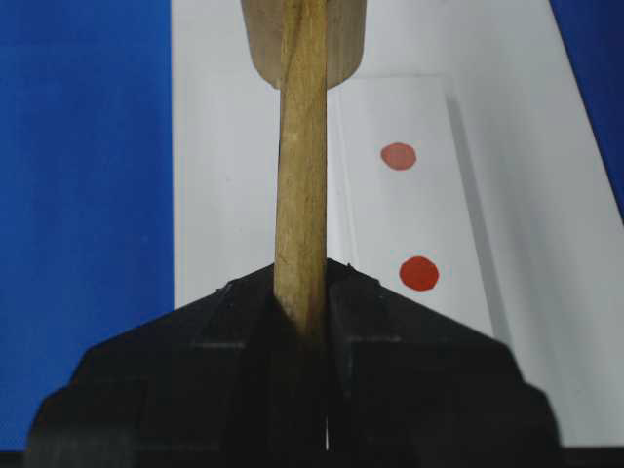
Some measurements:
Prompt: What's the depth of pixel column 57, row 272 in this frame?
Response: 30.8 centimeters

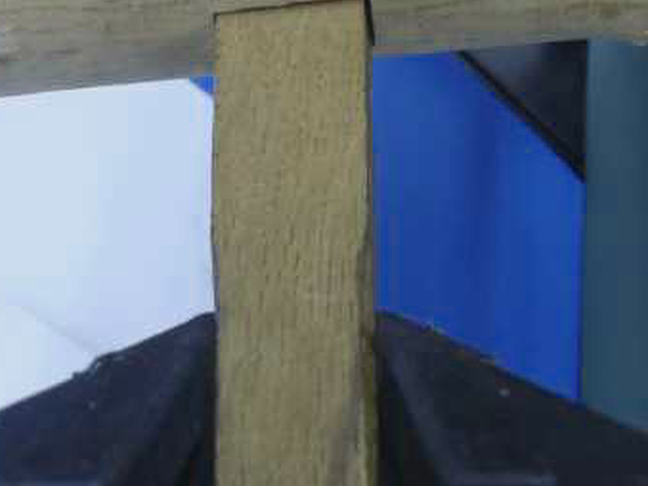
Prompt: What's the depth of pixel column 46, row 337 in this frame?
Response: 35.7 centimeters

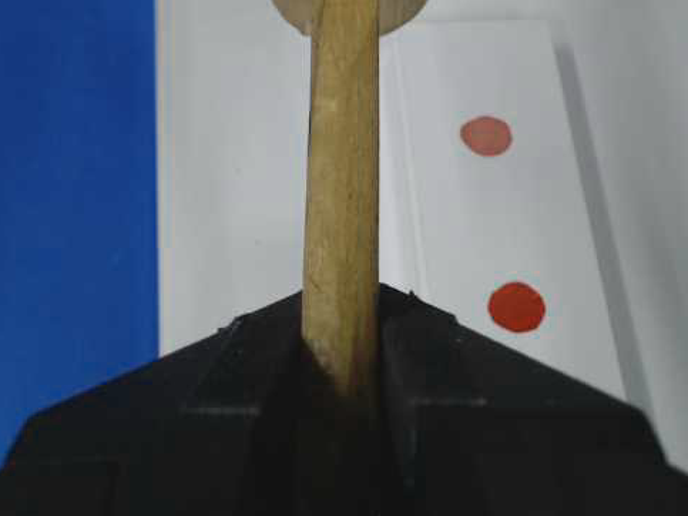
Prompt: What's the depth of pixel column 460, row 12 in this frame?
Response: 35.6 centimeters

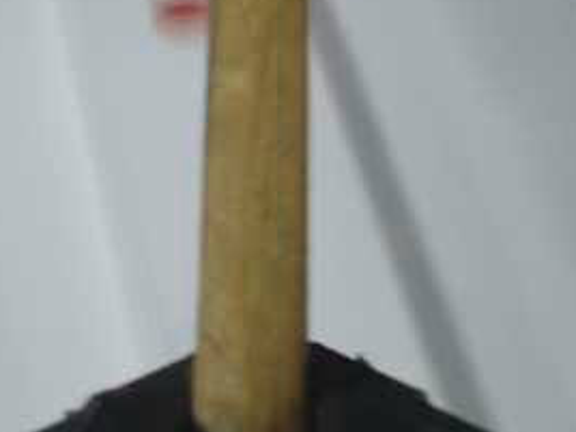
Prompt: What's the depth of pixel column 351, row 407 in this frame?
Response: 11.7 centimeters

